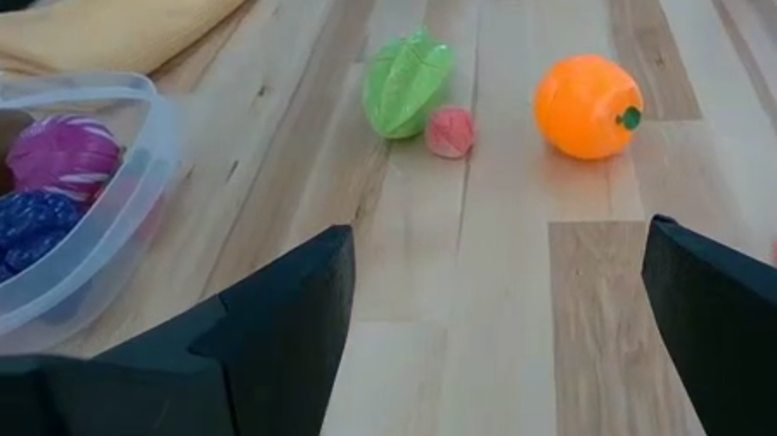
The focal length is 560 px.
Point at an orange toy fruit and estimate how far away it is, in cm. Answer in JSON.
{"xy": [589, 106], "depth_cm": 28.3}
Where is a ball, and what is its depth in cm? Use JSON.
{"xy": [450, 134], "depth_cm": 31.5}
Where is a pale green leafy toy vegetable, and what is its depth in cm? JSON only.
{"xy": [412, 63], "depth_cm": 33.3}
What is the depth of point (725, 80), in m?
0.350
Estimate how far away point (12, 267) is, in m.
0.241
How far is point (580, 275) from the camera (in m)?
0.258
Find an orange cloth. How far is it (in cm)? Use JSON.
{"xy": [120, 28], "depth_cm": 43.0}
